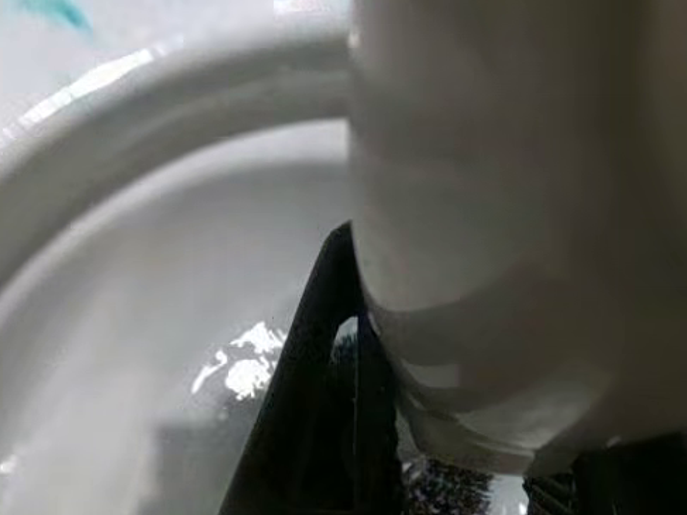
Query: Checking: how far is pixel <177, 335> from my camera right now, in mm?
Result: 320 millimetres.
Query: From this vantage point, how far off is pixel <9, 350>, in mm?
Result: 270 millimetres.
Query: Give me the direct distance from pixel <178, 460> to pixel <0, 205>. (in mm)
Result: 153 millimetres.
